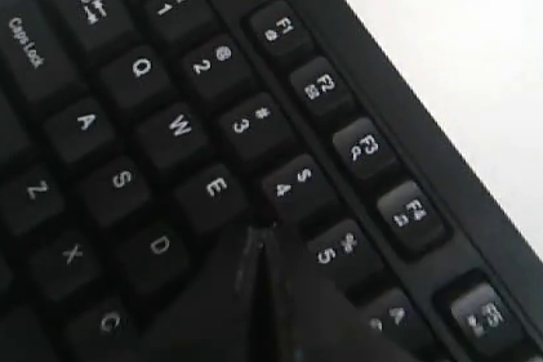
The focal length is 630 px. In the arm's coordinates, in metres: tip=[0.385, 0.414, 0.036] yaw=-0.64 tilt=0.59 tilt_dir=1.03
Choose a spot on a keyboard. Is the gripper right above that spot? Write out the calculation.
Keyboard: at (50, 160)
Going straight down, the gripper lands at: (263, 300)
Offset right in the image ≈ -0.054 m
Offset up in the image ≈ 0.033 m
Image right, in the arm's axes = (cos(yaw), sin(yaw)) = (cos(-0.64), sin(-0.64)) = (0.802, -0.597)
Image up, in the arm's axes = (-sin(yaw), cos(yaw)) = (0.597, 0.802)
Move = offset right · image right + offset up · image up = -0.054 · (0.802, -0.597) + 0.033 · (0.597, 0.802) = (-0.024, 0.059) m
Goal = tip + move = (0.385, 0.414) + (-0.024, 0.059) = (0.361, 0.473) m
Distance to move = √((-0.024)² + 0.059²) = 0.064 m
Lined up (within 0.02 m)? 0.064 ≥ 0.02, so no
